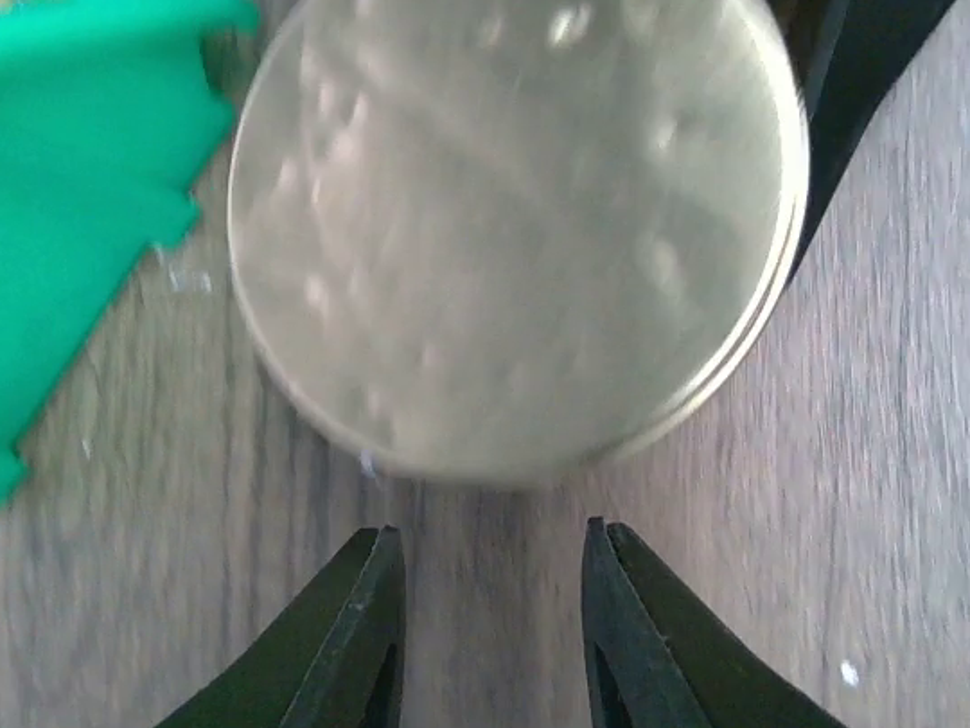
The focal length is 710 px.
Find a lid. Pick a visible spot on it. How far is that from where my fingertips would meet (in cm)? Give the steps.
Where the fingertips would meet: at (495, 568), depth ~ 9.5 cm
Lid: at (516, 198), depth ~ 9.2 cm
Forward = object depth - fingertip depth = 9.2 - 9.5 = -0.3 cm
Right of the fingertips ~ 0.3 cm
Down from the fingertips ~ -4.9 cm
Total distance = sqrt(forward**2 + right**2 + down**2) = sqrt((-0.3)**2 + 0.3**2 + (-4.9)**2) = 4.9 cm
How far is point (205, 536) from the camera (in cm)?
18.0
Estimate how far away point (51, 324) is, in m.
0.183
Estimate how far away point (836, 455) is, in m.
0.136
